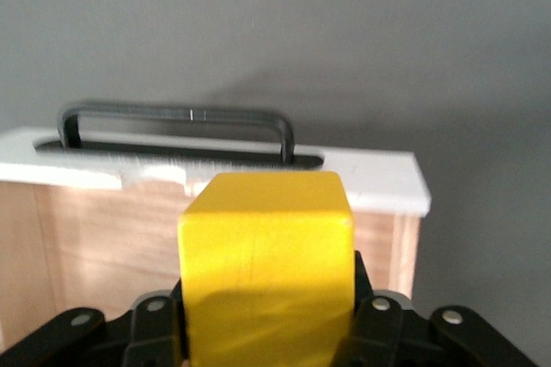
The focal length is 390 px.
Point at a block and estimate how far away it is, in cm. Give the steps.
Location: (267, 265)
Endpoints: (181, 274), (353, 270)
Span in pixels = sqrt((353 - 181)**2 + (274 - 270)**2) = 172 px
Actual span ~ 5.0 cm
Distance = focal length * actual span / span in pixels = 390 * 5.0 / 172 = 11.3 cm
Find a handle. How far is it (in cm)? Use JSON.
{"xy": [269, 119], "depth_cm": 25.5}
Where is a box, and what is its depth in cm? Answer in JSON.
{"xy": [75, 228], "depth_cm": 34.0}
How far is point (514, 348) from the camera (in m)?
0.095
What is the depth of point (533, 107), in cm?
35.6
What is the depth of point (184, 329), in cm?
12.4
